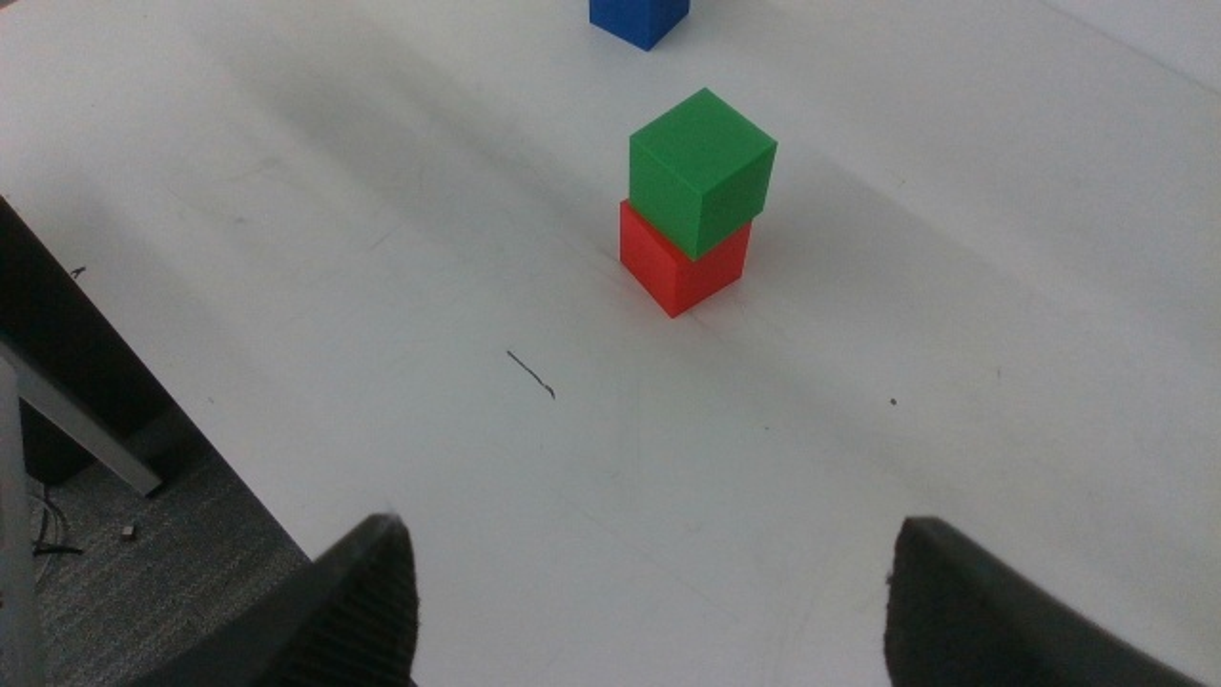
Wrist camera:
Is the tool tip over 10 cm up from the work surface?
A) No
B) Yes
B
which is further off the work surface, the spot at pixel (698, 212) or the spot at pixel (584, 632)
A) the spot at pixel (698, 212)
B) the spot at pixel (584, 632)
A
